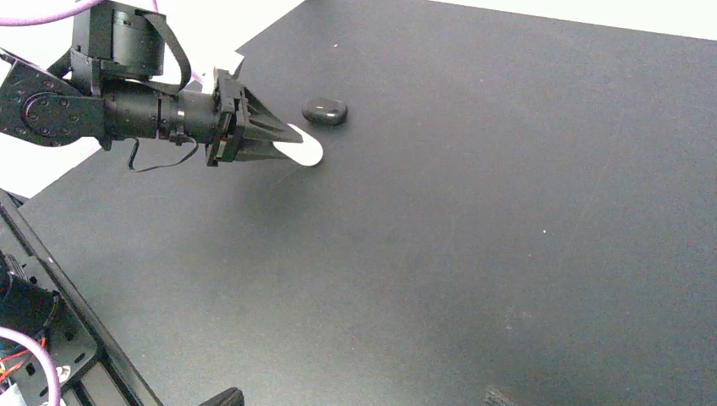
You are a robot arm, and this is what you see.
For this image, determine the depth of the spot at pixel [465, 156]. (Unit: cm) 42.4cm
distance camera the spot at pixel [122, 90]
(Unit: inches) 12.7in
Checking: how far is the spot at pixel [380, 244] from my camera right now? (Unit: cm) 37.4cm
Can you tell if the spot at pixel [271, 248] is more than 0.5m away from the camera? no
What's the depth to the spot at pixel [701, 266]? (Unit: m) 0.302m
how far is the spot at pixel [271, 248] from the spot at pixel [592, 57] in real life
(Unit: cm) 48.8cm
